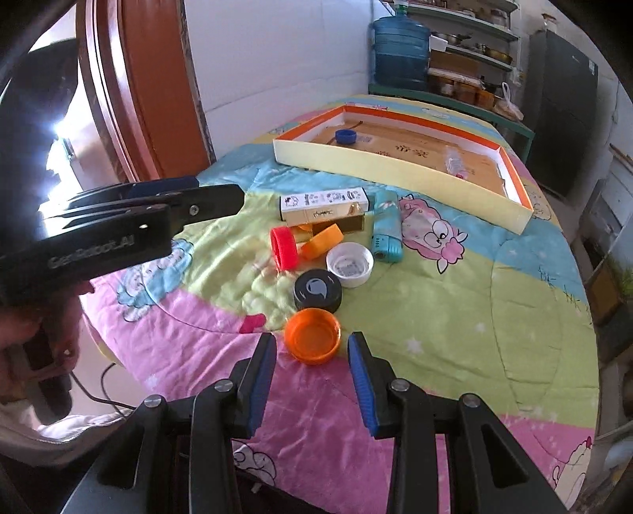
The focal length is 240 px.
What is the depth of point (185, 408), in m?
0.067
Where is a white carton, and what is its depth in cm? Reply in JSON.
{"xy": [325, 200], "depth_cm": 20.5}
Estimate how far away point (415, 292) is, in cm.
15.2
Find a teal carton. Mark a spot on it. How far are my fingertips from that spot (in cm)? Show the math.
Where the fingertips would meet: at (315, 343), depth ≈ 12.9 cm
Teal carton: at (386, 229), depth ≈ 17.6 cm
Ahead = object depth − fingertip depth = 17.6 − 12.9 = 4.7 cm
Right of the fingertips ≈ 5.4 cm
Down from the fingertips ≈ -7.1 cm
Total distance = √(ahead² + right² + down²) = √(4.7² + 5.4² + (-7.1)²) = 10.1 cm
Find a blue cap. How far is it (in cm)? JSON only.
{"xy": [345, 137], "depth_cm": 29.2}
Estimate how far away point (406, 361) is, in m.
0.123
